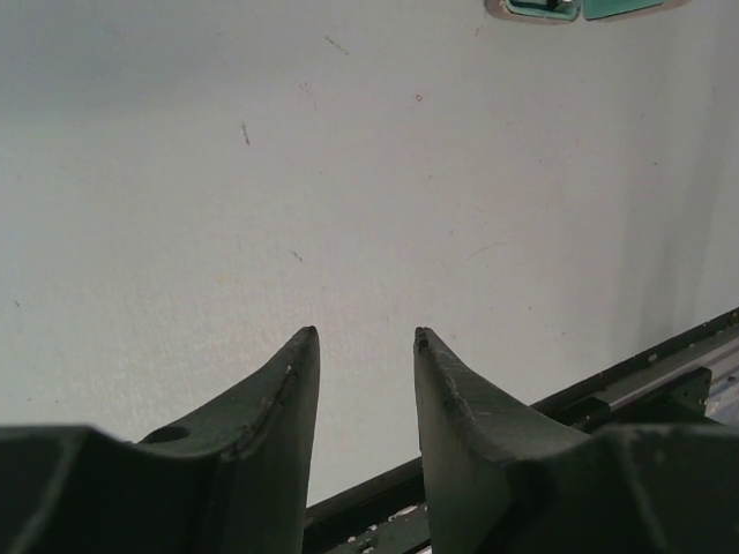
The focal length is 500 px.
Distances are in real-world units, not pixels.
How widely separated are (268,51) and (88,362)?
0.174m

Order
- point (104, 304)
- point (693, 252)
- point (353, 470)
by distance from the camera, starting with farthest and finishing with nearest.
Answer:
point (693, 252)
point (353, 470)
point (104, 304)

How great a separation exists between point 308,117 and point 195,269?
3.85 inches

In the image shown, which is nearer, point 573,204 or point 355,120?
point 355,120

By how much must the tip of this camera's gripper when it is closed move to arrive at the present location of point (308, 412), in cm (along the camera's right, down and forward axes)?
(-1.3, 1.4, -3.1)

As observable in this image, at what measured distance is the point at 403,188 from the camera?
299 millimetres

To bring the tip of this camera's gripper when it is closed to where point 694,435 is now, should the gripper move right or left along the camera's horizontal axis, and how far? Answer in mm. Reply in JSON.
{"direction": "right", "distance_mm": 23}

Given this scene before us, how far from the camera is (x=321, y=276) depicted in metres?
0.287

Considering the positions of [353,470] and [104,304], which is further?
[353,470]

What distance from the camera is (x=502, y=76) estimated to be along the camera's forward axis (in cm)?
31.5

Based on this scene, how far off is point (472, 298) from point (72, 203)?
0.248 m

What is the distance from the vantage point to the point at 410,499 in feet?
1.215

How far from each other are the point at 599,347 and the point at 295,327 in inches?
11.77

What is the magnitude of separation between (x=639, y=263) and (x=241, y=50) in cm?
37.8

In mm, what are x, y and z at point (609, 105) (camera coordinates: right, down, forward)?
(180, -129, 370)

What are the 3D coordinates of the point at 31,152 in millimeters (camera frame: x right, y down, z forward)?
(-140, -52, 205)

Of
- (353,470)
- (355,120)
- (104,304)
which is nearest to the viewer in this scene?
(104,304)

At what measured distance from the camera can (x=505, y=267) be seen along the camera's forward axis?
35.8 cm

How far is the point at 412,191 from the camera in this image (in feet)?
0.993

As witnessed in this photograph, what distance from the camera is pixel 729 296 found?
543mm

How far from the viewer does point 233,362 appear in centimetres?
27.3

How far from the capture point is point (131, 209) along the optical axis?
22.9 centimetres

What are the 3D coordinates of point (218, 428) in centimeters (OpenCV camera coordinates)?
(-2.3, 2.3, 7.6)

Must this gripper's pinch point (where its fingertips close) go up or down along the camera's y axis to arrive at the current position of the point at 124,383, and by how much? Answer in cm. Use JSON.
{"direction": "down", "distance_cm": 3.5}

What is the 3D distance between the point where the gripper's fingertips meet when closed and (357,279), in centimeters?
15.1

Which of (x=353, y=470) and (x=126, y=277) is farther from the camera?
(x=353, y=470)
